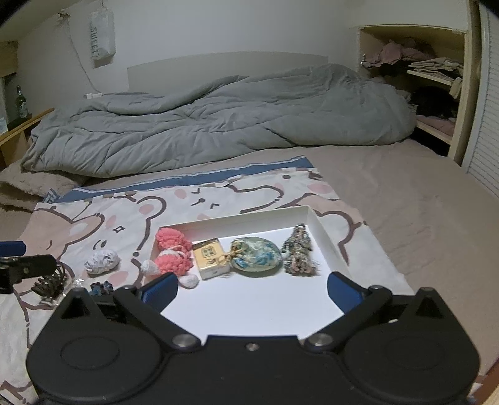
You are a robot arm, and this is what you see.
Which edge should a side-to-side scan start from, right or left, if the pink crochet toy is meant to come after the blue-green pouch?
right
If the arm reached for the image centre instead of the pink crochet toy, which way would it need to shift to reach the pink crochet toy, left or right?
left
